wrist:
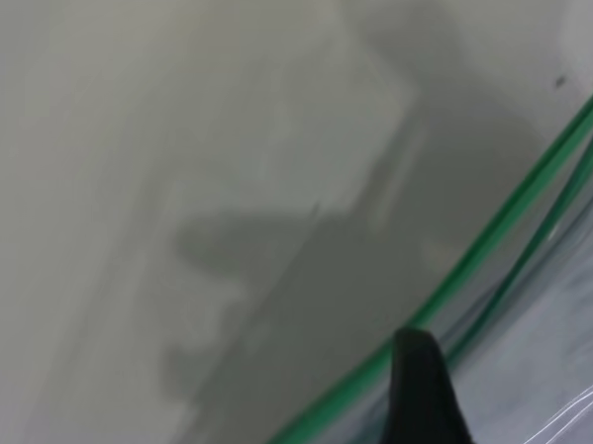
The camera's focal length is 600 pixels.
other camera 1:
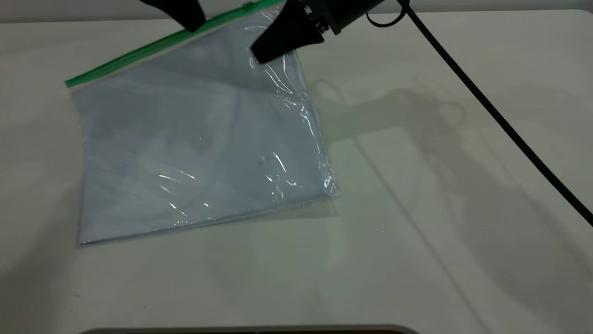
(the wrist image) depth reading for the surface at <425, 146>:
12.5 in
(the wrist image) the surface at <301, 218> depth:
12.5 in
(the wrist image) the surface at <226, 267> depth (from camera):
12.4 in
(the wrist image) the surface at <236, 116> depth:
12.6 in
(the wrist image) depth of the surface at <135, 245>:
12.5 in
